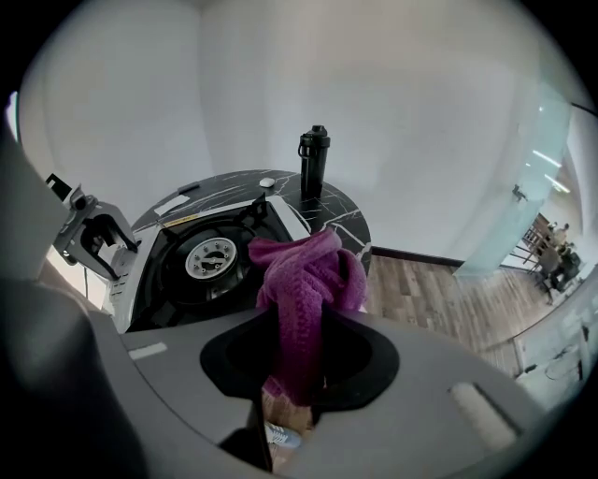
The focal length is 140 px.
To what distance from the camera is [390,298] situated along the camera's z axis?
0.934 m

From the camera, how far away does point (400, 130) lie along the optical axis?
595 millimetres

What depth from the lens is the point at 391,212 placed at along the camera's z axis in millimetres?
961

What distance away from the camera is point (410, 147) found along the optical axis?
638mm

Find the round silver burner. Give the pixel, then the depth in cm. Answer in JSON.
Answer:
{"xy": [210, 255], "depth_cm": 16.9}

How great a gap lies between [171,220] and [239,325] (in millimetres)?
490

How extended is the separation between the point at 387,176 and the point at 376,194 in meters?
0.145

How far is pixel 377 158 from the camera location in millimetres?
742

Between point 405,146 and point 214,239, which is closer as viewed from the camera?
point 214,239

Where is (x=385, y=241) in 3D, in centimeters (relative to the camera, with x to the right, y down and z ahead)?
(75.7, 3.4, 115.0)

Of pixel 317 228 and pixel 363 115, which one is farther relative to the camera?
pixel 363 115

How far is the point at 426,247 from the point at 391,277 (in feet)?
1.594

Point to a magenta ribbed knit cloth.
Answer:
(304, 277)

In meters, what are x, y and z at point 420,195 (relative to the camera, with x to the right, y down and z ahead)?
(0.859, -0.303, 0.815)

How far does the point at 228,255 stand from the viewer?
0.535 feet

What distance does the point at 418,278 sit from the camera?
1057 mm

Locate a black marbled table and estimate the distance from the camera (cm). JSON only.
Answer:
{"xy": [336, 213], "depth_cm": 39.2}

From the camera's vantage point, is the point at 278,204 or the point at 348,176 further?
the point at 348,176

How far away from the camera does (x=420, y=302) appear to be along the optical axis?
0.889m

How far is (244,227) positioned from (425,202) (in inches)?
48.05

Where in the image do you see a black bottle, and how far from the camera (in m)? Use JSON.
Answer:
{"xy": [313, 164], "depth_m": 0.391}
